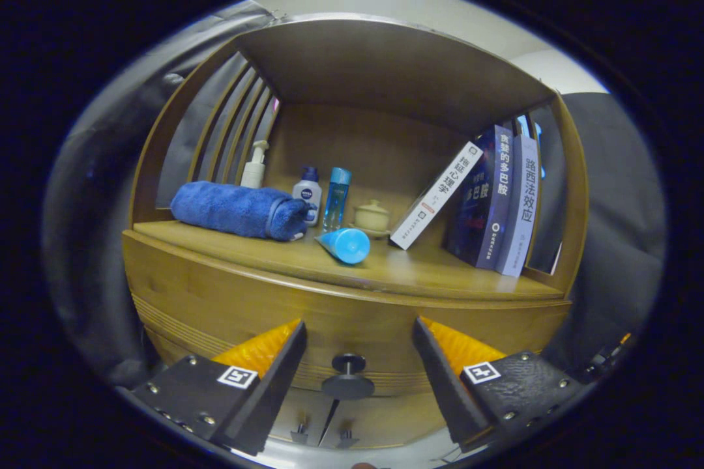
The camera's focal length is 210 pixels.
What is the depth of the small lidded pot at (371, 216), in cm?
37.3
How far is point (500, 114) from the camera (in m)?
0.292
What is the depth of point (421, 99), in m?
0.341
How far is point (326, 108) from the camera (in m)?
0.422
